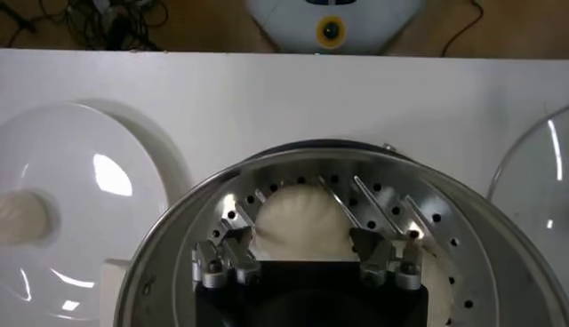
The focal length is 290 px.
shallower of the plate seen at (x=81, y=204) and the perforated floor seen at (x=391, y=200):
The perforated floor
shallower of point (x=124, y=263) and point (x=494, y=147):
Point (x=124, y=263)
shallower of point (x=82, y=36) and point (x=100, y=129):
Point (x=100, y=129)
